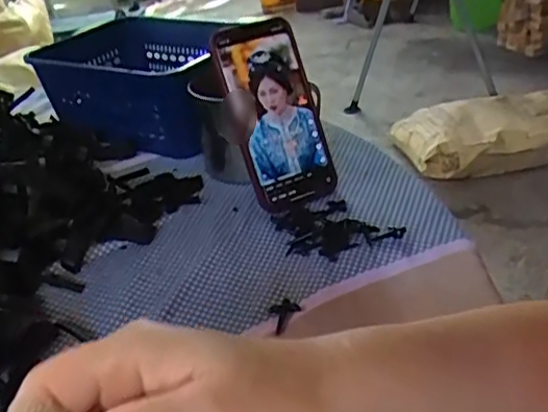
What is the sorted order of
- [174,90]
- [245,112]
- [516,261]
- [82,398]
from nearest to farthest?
[82,398], [245,112], [174,90], [516,261]

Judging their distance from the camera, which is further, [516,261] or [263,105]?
[516,261]

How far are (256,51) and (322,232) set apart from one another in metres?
0.170

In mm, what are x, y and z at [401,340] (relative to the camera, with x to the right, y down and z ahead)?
(53, 56, 254)

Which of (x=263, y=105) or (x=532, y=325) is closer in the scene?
(x=532, y=325)

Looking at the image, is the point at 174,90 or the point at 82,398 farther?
the point at 174,90

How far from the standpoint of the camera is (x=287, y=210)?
538 mm

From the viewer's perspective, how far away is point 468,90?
249.4 centimetres

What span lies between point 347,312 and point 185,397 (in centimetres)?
23.3

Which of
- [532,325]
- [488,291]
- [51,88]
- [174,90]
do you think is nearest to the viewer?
[532,325]

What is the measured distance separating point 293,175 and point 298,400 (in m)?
0.343

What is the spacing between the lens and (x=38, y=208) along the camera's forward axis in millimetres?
473

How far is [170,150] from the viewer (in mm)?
664

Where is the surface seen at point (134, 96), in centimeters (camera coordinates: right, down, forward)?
(-14.6, -11.5, 64.6)

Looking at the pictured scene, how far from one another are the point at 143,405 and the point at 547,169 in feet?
7.234

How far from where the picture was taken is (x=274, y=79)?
21.08 inches

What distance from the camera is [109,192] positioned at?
571 mm

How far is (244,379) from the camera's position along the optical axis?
19.9 centimetres

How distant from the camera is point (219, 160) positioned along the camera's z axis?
59.8 cm

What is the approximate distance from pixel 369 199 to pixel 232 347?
35.7 centimetres

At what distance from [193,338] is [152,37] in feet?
2.233

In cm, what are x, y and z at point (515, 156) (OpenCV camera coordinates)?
(81.9, -16.6, 209.4)

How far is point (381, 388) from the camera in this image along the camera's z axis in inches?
9.49
